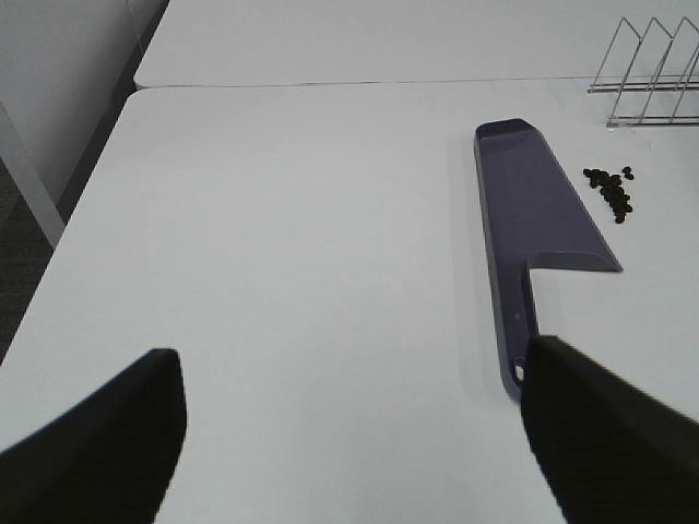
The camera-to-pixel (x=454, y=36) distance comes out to 73 cm.
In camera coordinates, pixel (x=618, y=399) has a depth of 9 cm.
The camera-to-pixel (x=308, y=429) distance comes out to 38 cm.
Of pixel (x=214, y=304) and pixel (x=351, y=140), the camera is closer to pixel (x=214, y=304).
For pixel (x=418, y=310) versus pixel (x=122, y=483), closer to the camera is pixel (x=122, y=483).
